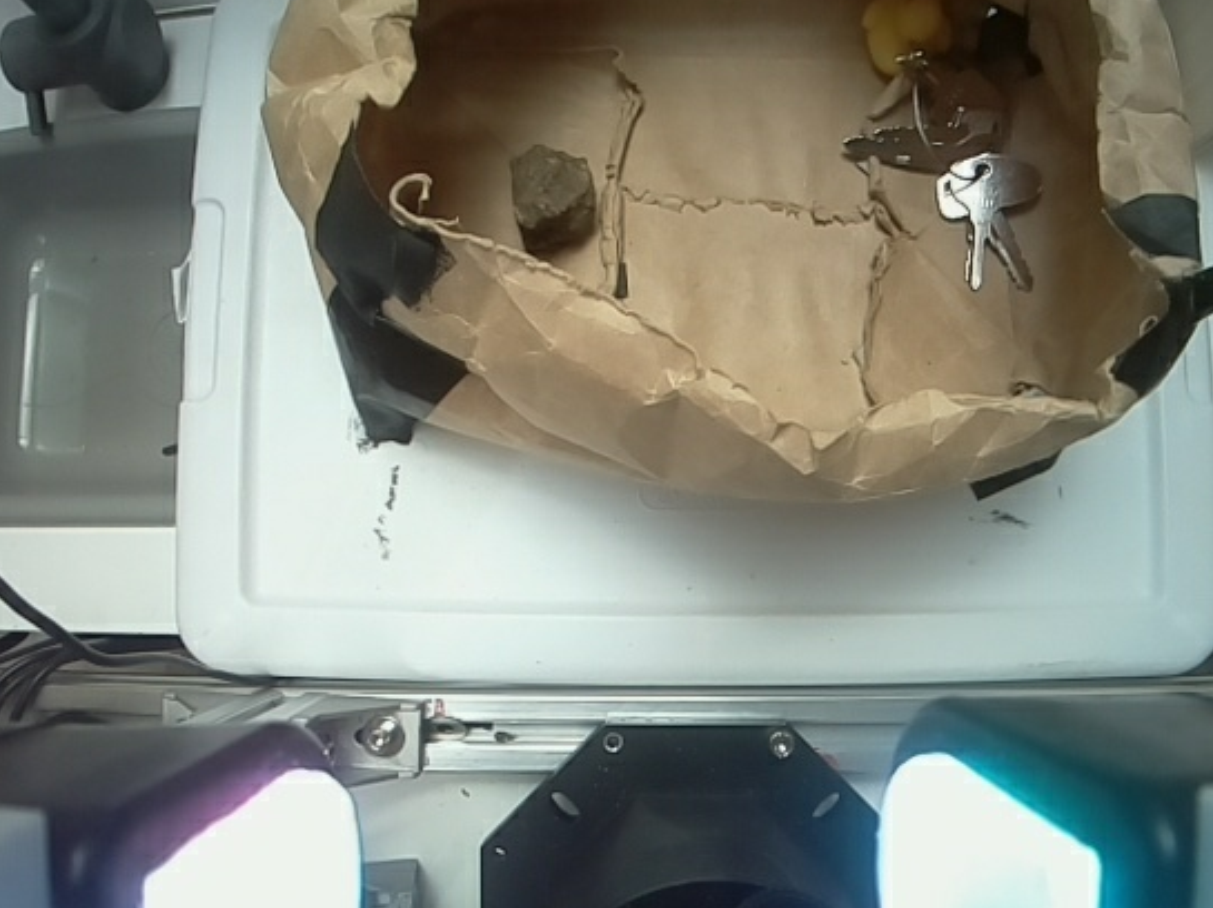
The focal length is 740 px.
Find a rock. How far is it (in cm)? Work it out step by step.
Position in the image: (555, 199)
Edge pixels: (542, 146), (565, 248)
Size in pixels = sqrt((565 - 542)^2 + (248 - 146)^2) = 105 px
True size ≈ 3.7 cm
Distance = focal length * true size / size in pixels = 740 * 3.7 / 105 = 26.1 cm
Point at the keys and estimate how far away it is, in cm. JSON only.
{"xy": [978, 196], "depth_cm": 27.9}
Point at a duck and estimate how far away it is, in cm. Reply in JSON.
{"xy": [909, 18], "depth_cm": 26.2}
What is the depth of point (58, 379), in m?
0.310
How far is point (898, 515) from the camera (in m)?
0.279
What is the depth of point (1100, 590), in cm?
27.5
